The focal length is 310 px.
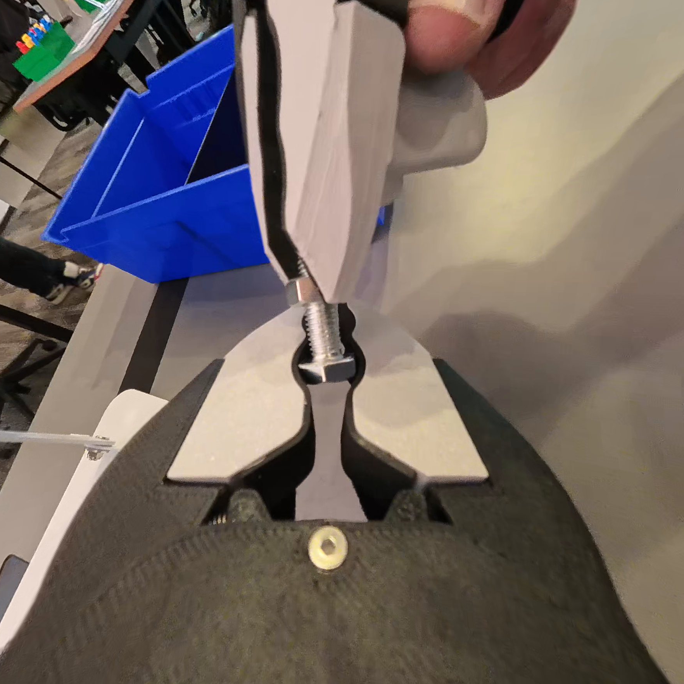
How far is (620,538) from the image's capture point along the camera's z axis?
0.139 m

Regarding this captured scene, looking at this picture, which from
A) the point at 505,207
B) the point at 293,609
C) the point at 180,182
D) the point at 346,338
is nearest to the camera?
the point at 293,609

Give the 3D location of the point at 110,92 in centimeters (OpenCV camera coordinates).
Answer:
(-142.7, -153.6, 180.3)

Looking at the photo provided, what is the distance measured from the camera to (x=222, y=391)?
0.267 feet

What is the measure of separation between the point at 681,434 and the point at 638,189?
0.139 metres

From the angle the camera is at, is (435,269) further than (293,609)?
Yes

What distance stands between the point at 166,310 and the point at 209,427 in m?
0.301

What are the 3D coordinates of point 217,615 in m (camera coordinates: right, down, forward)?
(-0.017, 0.037, 0.043)

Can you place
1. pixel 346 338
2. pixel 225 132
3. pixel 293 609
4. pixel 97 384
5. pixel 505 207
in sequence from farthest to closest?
pixel 97 384 > pixel 225 132 > pixel 505 207 > pixel 346 338 > pixel 293 609

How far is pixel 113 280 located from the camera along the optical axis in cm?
39.3

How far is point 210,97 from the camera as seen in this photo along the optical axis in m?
0.329

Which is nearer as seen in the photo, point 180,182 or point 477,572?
point 477,572

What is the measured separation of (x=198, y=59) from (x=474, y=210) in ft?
1.039

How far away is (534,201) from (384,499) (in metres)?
0.220

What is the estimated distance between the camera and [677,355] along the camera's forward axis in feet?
0.502

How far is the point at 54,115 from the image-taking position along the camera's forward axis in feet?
6.816

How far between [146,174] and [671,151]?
0.458 metres

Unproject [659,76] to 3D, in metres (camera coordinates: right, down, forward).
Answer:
(0.206, -0.174, 0.206)

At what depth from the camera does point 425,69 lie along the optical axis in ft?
0.223

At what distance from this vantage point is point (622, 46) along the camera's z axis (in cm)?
22.5

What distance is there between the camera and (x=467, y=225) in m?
0.221

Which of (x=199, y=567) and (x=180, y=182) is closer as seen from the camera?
(x=199, y=567)

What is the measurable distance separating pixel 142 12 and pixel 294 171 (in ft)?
8.686
